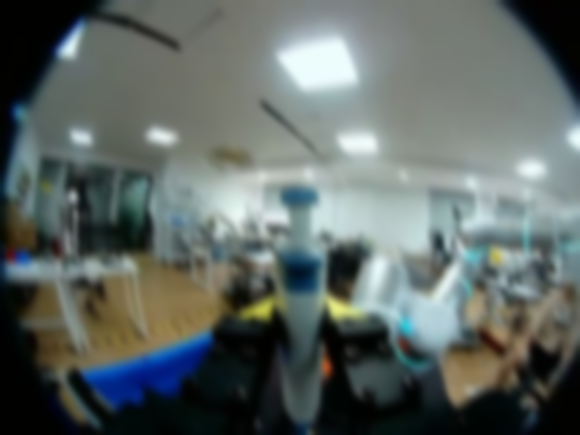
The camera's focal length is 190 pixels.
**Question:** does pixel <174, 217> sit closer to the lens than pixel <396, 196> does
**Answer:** Yep

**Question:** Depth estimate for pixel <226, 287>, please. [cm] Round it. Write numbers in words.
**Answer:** Two hundred seventy-nine centimetres

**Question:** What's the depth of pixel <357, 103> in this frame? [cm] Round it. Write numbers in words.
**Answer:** One hundred eighty-five centimetres

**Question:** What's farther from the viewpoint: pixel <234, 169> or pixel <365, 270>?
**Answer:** Pixel <234, 169>

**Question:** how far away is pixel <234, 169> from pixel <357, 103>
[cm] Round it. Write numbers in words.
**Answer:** Three hundred ninety-nine centimetres

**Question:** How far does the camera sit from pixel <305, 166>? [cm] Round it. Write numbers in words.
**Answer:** Four hundred thirty-one centimetres

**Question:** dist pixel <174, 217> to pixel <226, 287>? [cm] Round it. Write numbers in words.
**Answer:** Two hundred fifty-five centimetres

